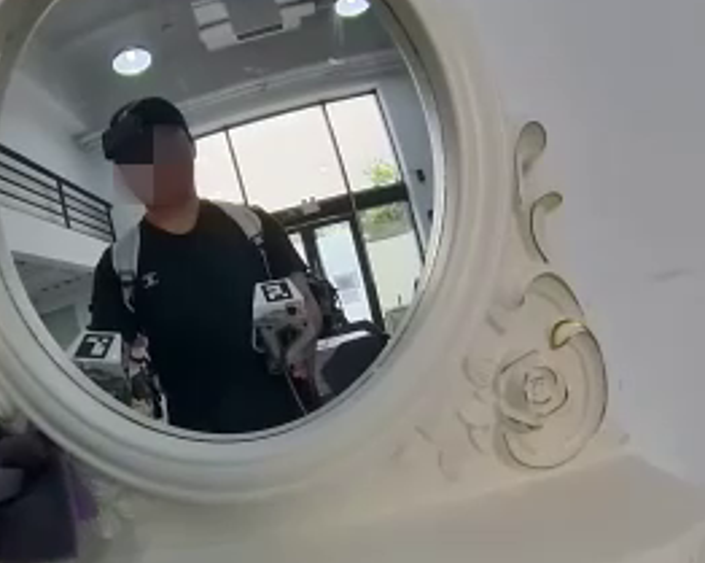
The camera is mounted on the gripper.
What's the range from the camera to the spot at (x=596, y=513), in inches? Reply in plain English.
The depth at the spot at (x=596, y=513) is 12.0 inches.
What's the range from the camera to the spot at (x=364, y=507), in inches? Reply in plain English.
The depth at the spot at (x=364, y=507) is 13.1 inches.
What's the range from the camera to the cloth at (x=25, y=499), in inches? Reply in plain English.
The depth at the cloth at (x=25, y=499) is 9.2 inches.
